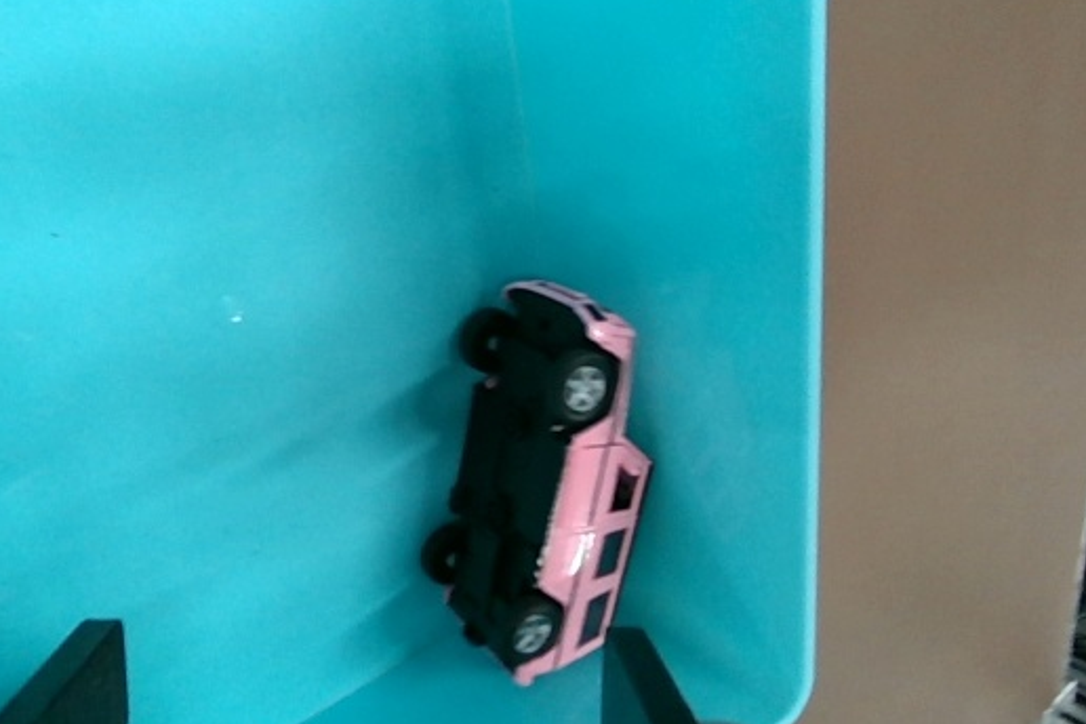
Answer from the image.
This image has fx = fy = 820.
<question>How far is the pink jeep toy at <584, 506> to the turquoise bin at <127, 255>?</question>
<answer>15.1 centimetres</answer>
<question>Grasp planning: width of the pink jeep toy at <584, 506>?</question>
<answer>6.1 centimetres</answer>
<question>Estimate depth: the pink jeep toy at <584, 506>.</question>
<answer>25.1 centimetres</answer>
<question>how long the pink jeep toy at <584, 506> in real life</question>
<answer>12.0 centimetres</answer>
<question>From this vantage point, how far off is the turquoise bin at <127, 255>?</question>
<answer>21.0 centimetres</answer>
